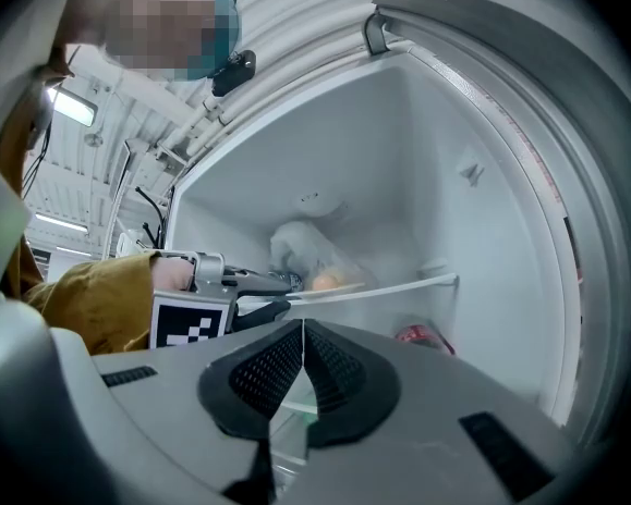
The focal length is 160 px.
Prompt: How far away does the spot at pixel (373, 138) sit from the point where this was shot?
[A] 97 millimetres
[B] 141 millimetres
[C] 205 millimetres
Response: [C] 205 millimetres

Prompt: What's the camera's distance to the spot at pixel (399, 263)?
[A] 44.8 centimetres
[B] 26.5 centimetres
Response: [A] 44.8 centimetres

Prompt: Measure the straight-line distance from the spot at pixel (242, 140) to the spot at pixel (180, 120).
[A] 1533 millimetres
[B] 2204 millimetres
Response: [A] 1533 millimetres

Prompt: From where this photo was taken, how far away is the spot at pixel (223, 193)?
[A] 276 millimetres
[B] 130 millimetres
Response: [A] 276 millimetres

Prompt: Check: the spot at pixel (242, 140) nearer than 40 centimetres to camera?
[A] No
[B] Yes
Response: [B] Yes

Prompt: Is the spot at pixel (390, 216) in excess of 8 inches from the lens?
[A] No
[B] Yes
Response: [B] Yes

